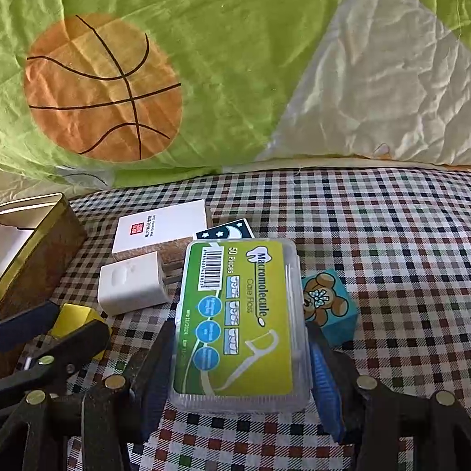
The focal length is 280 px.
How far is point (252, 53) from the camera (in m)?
0.175
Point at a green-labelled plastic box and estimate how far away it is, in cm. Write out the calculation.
Pixel: (241, 341)
Edges: (176, 326), (305, 326)
Span in the image = 305 - 176 = 129 px
True span ≈ 5.0 cm
Depth = focal length · true span / span in the image = 280 · 5.0 / 129 = 10.9 cm
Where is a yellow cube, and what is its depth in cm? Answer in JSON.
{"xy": [71, 316], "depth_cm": 15.2}
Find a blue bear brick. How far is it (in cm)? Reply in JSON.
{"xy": [330, 306], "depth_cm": 13.2}
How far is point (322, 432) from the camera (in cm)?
11.4
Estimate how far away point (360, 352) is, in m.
0.139
